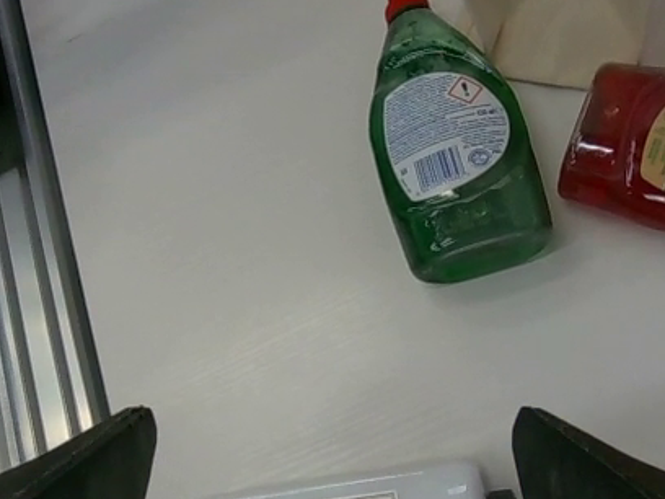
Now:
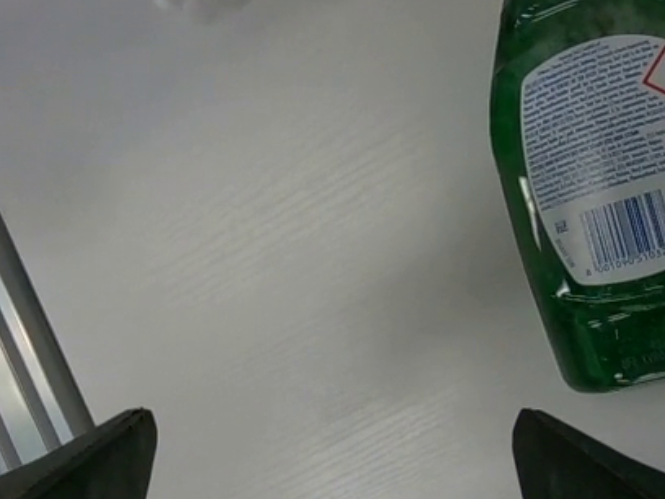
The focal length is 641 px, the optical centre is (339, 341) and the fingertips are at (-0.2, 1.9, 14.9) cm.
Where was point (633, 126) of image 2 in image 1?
[442, 114]
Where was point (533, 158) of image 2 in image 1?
[390, 138]
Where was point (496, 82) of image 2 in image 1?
[373, 101]
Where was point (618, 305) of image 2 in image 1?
[434, 206]
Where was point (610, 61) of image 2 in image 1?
[430, 84]
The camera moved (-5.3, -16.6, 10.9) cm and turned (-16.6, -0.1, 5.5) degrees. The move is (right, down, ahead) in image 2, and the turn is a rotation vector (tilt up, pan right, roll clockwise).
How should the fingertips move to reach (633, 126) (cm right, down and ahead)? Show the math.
Match in image 1: (442, 114)
Lens distortion: small
With the camera's turn undone = (442, 114) rotated by (16.6, 0.1, -5.5) degrees = (425, -138)
Shift in y = -138 − 126 = -264 px
Pixels from centre = -138 − 341 = -479 px
Depth = (focal length × move down − pixels from centre × move ahead) ÷ shift = (641 × (-16.6) − (-479) × 10.9) ÷ (-264) = (-10640.6 − (-5221.1)) ÷ (-264) = -5419.5 ÷ (-264) = 20.5 cm
Right of the camera ≈ 9.5 cm
Down from the camera ≈ -6.9 cm
Offset = (right, down, depth) − fingertips = (9.5, -6.9, 20.5) − (-0.2, 1.9, 14.9) = (9.7, -8.8, 5.6) cm
Between the fingers? no
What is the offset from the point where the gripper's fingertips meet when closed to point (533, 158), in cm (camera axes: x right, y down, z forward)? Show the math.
Match in image 1: (390, 138)
Lens distortion: small
With the camera's turn undone = (390, 138) rotated by (16.6, 0.1, -5.5) degrees = (366, -99)
Shift in y = -99 − 158 = -257 px
Pixels from centre = -99 − 341 = -440 px
Depth = (focal length × move down − pixels from centre × move ahead) ÷ shift = (641 × (-16.6) − (-440) × 10.9) ÷ (-257) = (-10640.6 − (-4796)) ÷ (-257) = -5844.6 ÷ (-257) = 22.7 cm
Right of the camera = (x − centre x) × depth ÷ focal length = (533 − 339) × 22.7 ÷ 641 = 6.9 cm
Down from the camera = (y − centre y) × depth ÷ focal length = (158 − 341) × 22.7 ÷ 641 = -6.5 cm
Offset = (right, down, depth) − fingertips = (6.9, -6.5, 22.7) − (-0.2, 1.9, 14.9) = (7.1, -8.4, 7.8) cm
Between the fingers? no
